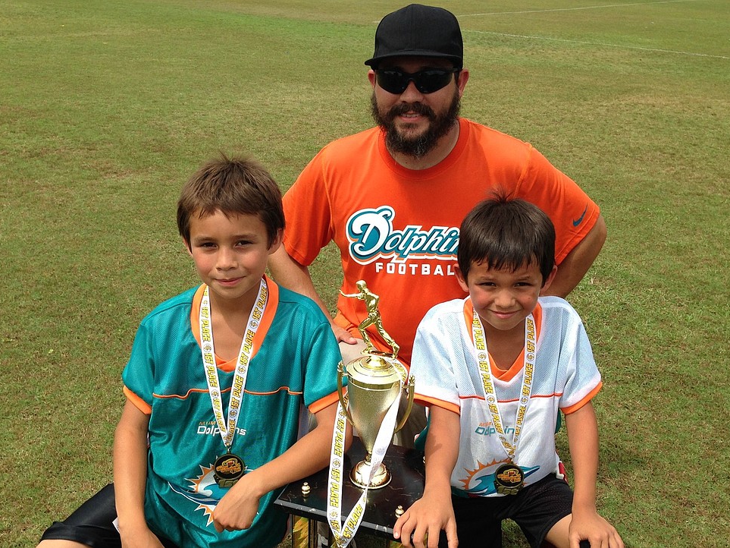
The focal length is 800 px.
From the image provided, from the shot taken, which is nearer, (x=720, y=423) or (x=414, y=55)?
(x=414, y=55)

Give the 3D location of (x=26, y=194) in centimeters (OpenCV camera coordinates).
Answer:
(-281, -66, 660)

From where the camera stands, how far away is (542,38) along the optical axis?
17.5 m

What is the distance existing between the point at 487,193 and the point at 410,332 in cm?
61

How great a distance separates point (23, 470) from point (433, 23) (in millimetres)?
2492

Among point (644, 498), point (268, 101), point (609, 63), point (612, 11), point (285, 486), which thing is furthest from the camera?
point (612, 11)

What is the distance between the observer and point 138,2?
20.0 metres

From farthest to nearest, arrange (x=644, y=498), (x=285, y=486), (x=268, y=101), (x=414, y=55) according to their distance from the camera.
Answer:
(x=268, y=101) → (x=644, y=498) → (x=414, y=55) → (x=285, y=486)

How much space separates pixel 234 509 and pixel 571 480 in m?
1.86

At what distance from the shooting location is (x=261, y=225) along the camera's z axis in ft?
7.85

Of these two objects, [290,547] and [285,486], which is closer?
[285,486]

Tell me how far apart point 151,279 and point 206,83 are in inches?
265

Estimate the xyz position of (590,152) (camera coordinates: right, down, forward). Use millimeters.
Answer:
(2437, -1317, 8611)

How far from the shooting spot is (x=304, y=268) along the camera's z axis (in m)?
3.41

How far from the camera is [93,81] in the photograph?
36.0 feet

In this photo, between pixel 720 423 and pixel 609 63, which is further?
pixel 609 63

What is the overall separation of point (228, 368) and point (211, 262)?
0.33m

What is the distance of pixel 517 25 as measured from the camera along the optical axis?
19.9 m

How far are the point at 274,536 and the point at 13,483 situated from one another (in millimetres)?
1417

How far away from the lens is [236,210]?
2329 millimetres

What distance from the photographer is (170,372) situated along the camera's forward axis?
2.40 meters

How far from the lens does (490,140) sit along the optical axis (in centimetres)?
315

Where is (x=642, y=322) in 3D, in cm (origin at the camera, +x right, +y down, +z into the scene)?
(171, 30, 491)
